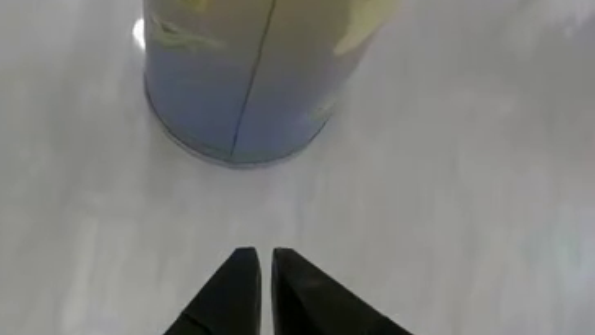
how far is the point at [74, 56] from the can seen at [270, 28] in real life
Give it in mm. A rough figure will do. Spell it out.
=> Ninety-four millimetres
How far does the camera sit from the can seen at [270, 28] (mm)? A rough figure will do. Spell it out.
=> One hundred twenty millimetres
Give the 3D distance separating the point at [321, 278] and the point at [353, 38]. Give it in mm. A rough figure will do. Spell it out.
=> Sixty-six millimetres
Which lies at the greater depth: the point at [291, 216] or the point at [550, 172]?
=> The point at [550, 172]
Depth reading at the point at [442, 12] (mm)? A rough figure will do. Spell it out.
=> Two hundred twenty-five millimetres
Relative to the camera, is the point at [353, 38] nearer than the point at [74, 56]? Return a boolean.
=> True
